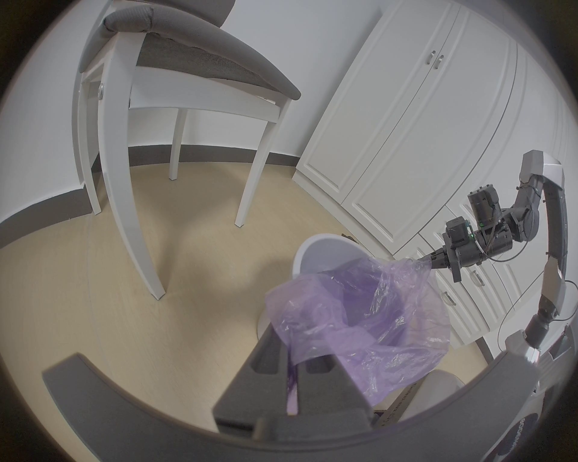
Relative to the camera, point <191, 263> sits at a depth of 36 cm.
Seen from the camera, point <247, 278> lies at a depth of 41 cm.
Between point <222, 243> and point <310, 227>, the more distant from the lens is point <310, 227>.
